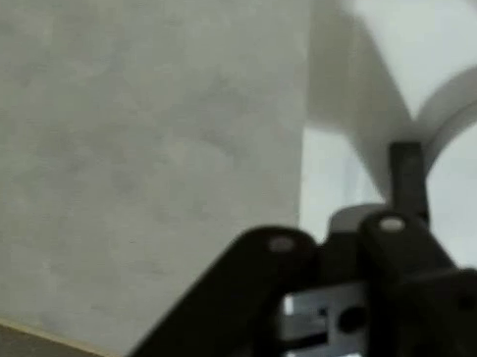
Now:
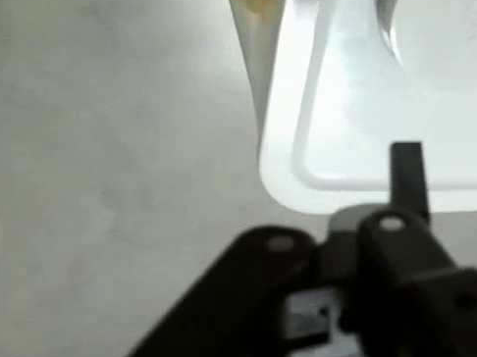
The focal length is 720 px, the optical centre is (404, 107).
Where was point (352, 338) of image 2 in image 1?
on the gripper
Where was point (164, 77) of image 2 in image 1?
out of view
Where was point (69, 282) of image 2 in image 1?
hidden
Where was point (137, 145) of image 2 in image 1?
out of view
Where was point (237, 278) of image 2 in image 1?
on the gripper
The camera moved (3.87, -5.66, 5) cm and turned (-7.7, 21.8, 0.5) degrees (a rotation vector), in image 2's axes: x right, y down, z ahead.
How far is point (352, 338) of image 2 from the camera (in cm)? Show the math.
Same point in image 1: it moves with the camera, so can't triangulate
Estimated depth ≈ 12.0 cm
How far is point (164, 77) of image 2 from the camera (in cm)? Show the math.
Same point in image 1: out of view, so can't triangulate
Estimated depth ≈ 37.4 cm
